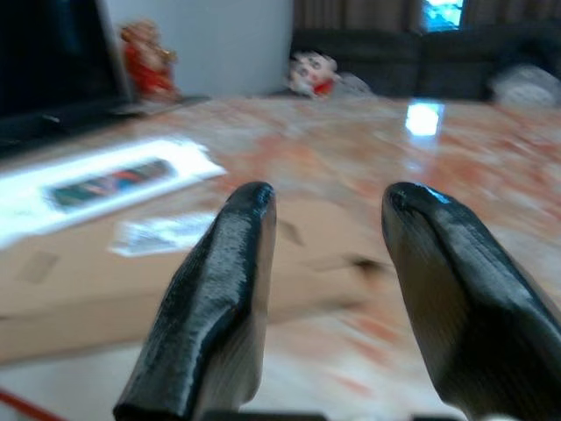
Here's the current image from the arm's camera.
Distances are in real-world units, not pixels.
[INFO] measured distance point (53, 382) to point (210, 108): 76.5 centimeters
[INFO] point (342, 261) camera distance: 25.8 centimeters
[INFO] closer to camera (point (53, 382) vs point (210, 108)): Point (53, 382)
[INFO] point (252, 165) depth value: 48.5 centimeters
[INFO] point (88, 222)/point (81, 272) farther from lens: Point (88, 222)
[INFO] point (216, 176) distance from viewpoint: 45.3 centimeters
